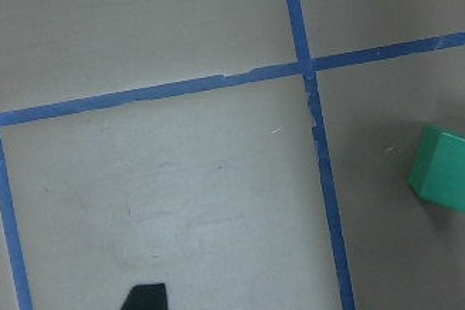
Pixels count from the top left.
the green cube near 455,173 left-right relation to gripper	right
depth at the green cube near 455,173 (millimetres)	452
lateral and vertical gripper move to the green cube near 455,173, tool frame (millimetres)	right by 83, down by 54
